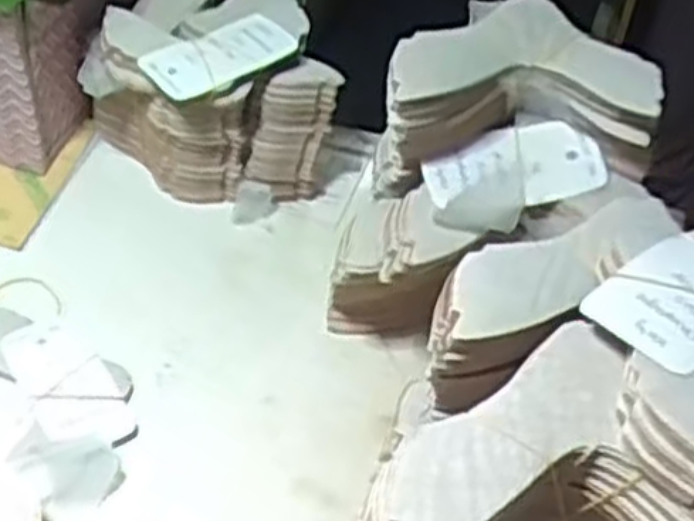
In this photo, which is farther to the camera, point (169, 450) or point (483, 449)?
point (169, 450)

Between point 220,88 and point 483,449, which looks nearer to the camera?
point 483,449

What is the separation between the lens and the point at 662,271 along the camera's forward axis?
1.435 feet

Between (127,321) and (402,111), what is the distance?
0.22 meters

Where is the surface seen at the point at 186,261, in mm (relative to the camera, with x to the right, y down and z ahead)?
(-110, 1, 683)

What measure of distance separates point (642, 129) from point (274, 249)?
24.9cm

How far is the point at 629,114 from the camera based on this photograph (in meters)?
0.56

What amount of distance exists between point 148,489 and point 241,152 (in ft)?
0.83

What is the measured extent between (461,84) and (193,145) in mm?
204

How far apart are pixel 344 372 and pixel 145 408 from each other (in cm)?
13.0

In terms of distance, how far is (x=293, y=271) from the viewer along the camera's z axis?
2.240 feet

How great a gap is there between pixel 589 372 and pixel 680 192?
3.263 feet

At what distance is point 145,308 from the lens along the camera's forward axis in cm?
64.4

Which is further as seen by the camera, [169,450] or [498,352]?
[169,450]

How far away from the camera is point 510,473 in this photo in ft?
1.29

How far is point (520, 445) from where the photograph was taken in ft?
1.31

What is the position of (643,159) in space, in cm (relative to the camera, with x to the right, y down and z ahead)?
(15.9, -5.3, 58.4)

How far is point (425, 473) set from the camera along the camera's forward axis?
385mm

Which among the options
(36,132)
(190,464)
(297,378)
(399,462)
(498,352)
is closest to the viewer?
(399,462)

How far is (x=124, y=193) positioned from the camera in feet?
2.37

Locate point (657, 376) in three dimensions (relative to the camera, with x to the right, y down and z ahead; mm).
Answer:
(115, 45, 394)

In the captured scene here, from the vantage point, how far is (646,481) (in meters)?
0.40

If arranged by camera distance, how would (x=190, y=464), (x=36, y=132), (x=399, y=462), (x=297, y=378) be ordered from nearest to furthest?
(x=399, y=462), (x=190, y=464), (x=297, y=378), (x=36, y=132)
